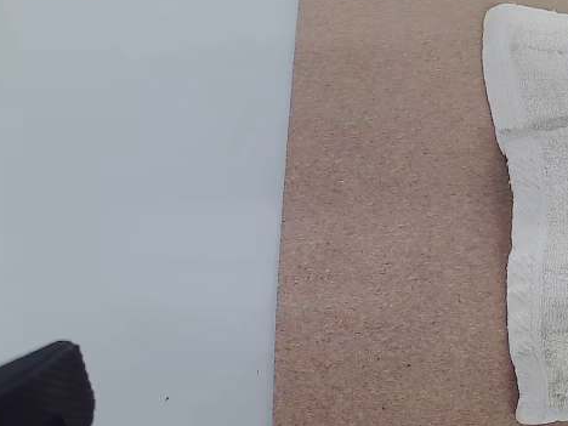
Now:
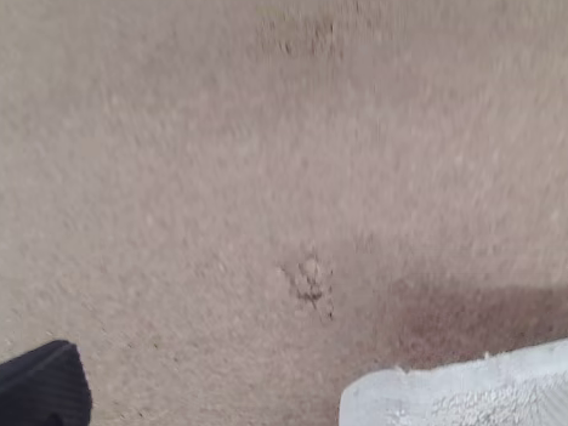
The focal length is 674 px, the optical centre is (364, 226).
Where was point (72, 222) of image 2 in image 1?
[377, 99]
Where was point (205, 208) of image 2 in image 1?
[456, 100]
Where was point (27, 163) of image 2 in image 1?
[348, 71]
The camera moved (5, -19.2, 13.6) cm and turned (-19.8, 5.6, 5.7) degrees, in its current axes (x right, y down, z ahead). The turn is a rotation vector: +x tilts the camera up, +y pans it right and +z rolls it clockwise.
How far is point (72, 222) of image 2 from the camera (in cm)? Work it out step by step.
Match in image 1: (377, 99)
Lens distortion: too large to triangulate
Depth by eye ≈ 19.1 cm
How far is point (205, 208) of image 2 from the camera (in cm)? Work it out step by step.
Match in image 1: (456, 100)
Lens distortion: small
Without the rotation = (456, 100) rotated by (19.8, -5.6, -5.7) degrees = (370, -174)
Disparity in y = -174 - 208 = -382 px
Pixels from centre = -174 - 226 = -400 px
Depth = (focal length * move down - pixels from centre * move ahead) / disparity = (674 * (-19.2) - (-400) * 13.6) / (-382) = (-12940.8 - (-5440)) / (-382) = -7500.8 / (-382) = 19.6 cm
